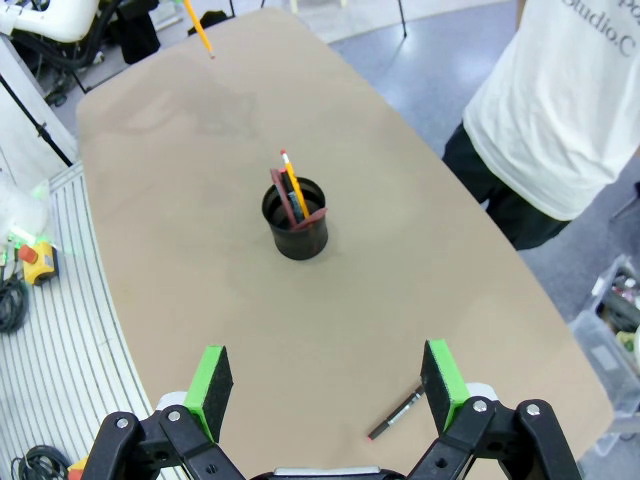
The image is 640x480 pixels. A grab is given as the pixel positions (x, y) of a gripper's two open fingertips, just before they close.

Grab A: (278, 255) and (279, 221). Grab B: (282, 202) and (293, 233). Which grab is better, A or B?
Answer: A

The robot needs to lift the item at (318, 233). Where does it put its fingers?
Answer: [[267, 234], [331, 226]]

